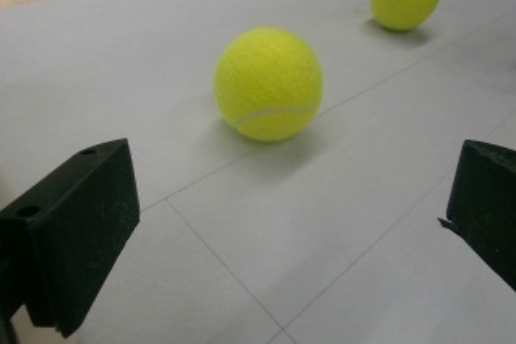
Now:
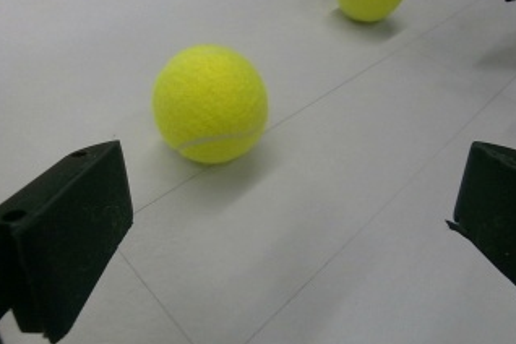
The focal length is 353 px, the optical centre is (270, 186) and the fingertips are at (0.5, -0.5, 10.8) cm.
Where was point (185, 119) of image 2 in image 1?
[251, 90]
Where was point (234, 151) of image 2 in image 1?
[290, 128]
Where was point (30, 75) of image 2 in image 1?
[90, 64]
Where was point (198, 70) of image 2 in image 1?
[264, 45]
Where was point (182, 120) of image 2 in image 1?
[247, 92]
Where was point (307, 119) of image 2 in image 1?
[352, 109]
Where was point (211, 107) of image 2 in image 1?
[276, 79]
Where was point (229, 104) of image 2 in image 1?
[292, 77]
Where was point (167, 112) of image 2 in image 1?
[233, 84]
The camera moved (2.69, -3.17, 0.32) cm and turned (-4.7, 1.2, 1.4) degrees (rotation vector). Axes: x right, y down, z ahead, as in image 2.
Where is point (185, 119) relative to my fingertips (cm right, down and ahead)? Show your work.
Same point in image 1: (251, 90)
Lens distortion: small
With the camera's turn undone = (251, 90) rotated by (4.7, -1.2, -1.4) degrees = (240, 59)
Shift in y = 59 − 119 = -60 px
Pixels from centre = 59 − 186 = -127 px
Depth = (focal length × move down − pixels from centre × move ahead) / shift = (353 × (-3.17) − (-127) × 0.32) / (-60) = (-1119.01 − (-40.64)) / (-60) = -1078.37 / (-60) = 18.0 cm
Right of the camera = (x − centre x) × depth / focal length = (185 − 270) × 18.0 / 353 = -4.3 cm
Down from the camera = (y − centre y) × depth / focal length = (119 − 186) × 18.0 / 353 = -3.4 cm
Offset = (right, down, depth) − fingertips = (-4.3, -3.4, 18.0) − (0.5, -0.5, 10.8) = (-4.8, -2.9, 7.2) cm
Between the fingers? no
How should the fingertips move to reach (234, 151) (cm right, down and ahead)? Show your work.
Same point in image 1: (290, 128)
Lens distortion: small
With the camera's turn undone = (290, 128) rotated by (4.7, -1.2, -1.4) degrees = (281, 97)
Shift in y = 97 − 151 = -54 px
Pixels from centre = 97 − 186 = -89 px
Depth = (focal length × move down − pixels from centre × move ahead) / shift = (353 × (-3.17) − (-89) × 0.32) / (-54) = (-1119.01 − (-28.48)) / (-54) = -1090.53 / (-54) = 20.2 cm
Right of the camera = (x − centre x) × depth / focal length = (234 − 270) × 20.2 / 353 = -2.1 cm
Down from the camera = (y − centre y) × depth / focal length = (151 − 186) × 20.2 / 353 = -2.0 cm
Offset = (right, down, depth) − fingertips = (-2.1, -2.0, 20.2) − (0.5, -0.5, 10.8) = (-2.6, -1.5, 9.4) cm
Between the fingers? no
